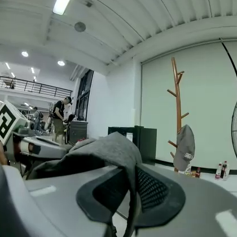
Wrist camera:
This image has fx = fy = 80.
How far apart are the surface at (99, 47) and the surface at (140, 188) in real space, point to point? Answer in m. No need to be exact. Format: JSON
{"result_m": 2.6}

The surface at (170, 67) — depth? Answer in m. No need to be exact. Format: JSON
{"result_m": 1.3}

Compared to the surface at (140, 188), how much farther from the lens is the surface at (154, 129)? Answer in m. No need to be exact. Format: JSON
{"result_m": 0.8}

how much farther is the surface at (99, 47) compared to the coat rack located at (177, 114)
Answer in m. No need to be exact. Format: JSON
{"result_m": 1.3}

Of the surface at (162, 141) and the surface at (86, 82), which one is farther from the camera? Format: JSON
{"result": "surface at (86, 82)"}

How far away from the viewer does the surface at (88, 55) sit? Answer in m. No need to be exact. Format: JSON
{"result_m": 2.1}

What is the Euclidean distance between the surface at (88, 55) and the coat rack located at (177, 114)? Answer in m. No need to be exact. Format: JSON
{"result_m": 2.7}

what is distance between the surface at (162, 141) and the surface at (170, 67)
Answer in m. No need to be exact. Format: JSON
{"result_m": 1.4}

